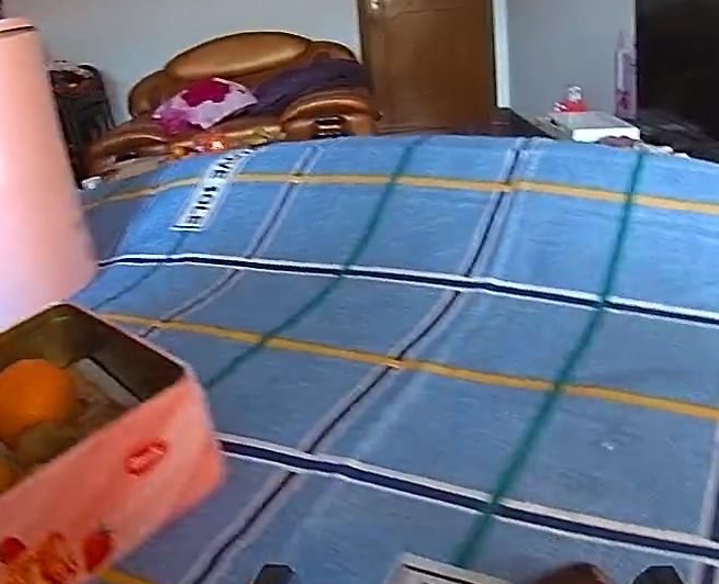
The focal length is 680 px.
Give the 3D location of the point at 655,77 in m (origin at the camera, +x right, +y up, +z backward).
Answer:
(0.877, 0.694, -1.871)

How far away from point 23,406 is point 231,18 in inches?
166.39

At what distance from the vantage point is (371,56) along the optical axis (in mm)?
4271

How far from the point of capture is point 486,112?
4.489m

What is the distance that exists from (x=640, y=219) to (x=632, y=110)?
2.055 metres

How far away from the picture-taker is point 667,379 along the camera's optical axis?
273 millimetres

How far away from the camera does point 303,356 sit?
334 millimetres

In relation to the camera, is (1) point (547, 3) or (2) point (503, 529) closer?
(2) point (503, 529)

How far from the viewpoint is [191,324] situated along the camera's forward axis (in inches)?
15.29

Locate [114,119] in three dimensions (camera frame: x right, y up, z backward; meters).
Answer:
(-1.620, 1.167, -4.149)

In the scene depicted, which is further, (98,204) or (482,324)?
(98,204)

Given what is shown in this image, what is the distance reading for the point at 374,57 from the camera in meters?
4.278

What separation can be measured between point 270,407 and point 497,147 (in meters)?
0.239

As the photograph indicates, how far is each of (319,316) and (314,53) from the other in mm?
3691

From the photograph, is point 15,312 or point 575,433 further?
point 15,312

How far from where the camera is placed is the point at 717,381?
0.874ft

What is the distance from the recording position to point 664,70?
71.02 inches
